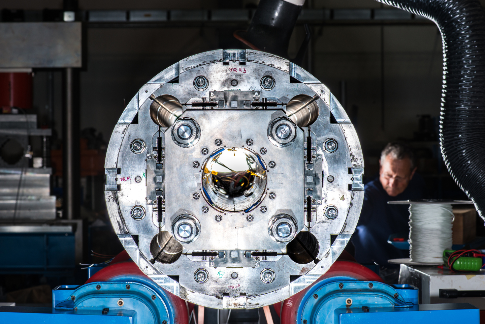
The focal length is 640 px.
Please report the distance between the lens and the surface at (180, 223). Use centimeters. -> 156 centimeters
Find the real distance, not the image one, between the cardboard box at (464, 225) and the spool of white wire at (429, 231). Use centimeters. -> 63 centimeters
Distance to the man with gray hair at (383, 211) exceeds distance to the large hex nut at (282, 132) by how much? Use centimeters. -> 118 centimeters
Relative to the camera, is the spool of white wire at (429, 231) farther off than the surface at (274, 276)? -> yes
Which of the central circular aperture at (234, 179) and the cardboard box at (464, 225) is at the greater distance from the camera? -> the cardboard box
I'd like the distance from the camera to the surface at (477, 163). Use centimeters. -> 171 centimeters
